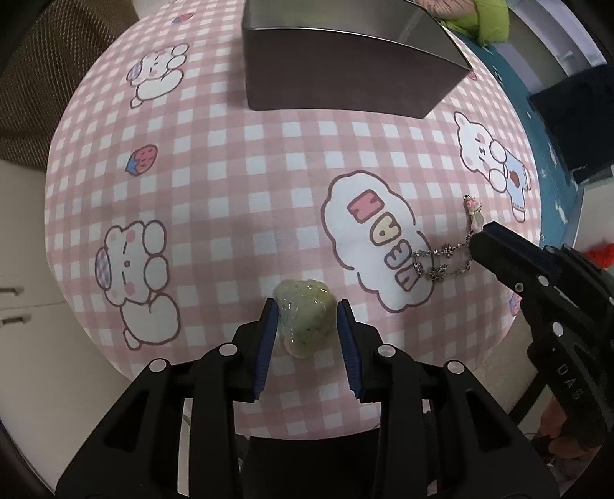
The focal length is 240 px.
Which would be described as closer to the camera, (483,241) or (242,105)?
(483,241)

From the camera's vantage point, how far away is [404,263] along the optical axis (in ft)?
0.462

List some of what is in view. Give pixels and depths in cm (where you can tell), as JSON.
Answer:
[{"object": "pink charm", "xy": [476, 214], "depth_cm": 15.0}, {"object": "pale green strawberry charm", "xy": [303, 321], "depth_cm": 11.9}, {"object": "silver chain", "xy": [438, 276]}, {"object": "pink checked tablecloth", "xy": [238, 184], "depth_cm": 13.0}]

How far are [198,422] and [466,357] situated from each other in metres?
0.189

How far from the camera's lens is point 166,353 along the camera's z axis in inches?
4.46

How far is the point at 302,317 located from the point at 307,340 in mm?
14

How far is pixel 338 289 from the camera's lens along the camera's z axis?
0.435ft

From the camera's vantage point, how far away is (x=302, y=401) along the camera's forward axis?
0.123 m

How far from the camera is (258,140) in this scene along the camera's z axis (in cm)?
13.4

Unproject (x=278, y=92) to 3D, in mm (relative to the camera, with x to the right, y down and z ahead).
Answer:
(-18, -95, 122)

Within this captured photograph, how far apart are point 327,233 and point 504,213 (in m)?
0.178

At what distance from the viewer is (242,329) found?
9.3 centimetres

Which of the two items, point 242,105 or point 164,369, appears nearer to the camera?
point 164,369

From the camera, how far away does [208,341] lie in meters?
0.119

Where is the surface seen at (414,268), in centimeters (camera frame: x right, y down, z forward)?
(6.9, 1.4, 14.1)

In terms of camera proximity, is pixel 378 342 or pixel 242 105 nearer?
pixel 378 342

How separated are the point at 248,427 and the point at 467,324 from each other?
174 millimetres

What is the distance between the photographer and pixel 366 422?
12.7 centimetres
